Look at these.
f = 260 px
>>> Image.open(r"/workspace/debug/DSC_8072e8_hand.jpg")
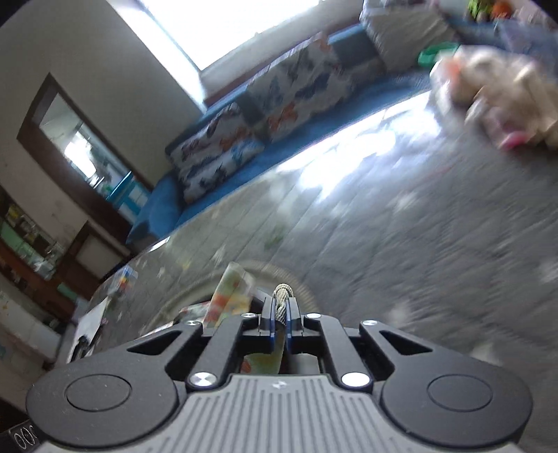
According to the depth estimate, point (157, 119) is 1.66 m from the camera.
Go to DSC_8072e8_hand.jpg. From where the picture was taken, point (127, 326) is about 0.39 m away.
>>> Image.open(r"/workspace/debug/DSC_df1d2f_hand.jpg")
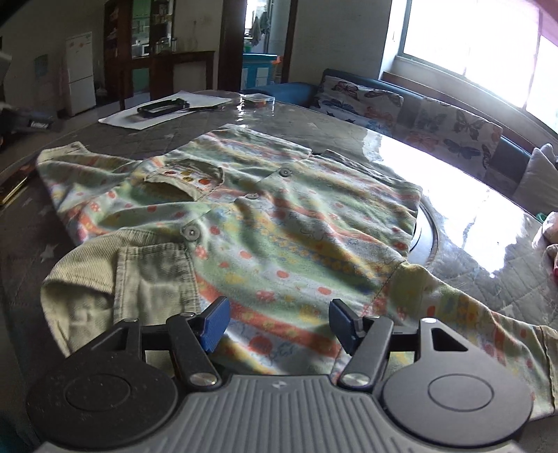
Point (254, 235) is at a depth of 0.22 m.
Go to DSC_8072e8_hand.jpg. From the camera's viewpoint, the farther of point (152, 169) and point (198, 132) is point (152, 169).
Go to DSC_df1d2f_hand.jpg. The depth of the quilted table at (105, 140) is 0.38 m.
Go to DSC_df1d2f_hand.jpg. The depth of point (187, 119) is 0.46 m.
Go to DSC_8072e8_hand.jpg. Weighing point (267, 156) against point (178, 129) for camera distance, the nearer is point (267, 156).
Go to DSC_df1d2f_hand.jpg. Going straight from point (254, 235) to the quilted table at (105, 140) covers 0.39 m.
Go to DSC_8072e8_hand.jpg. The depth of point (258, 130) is 1.59 m.
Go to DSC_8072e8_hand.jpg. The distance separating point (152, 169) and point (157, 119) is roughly 0.44 m.
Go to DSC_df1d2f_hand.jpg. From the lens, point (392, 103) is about 1.47 m away.
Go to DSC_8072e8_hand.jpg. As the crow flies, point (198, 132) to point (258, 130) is 0.41 m.
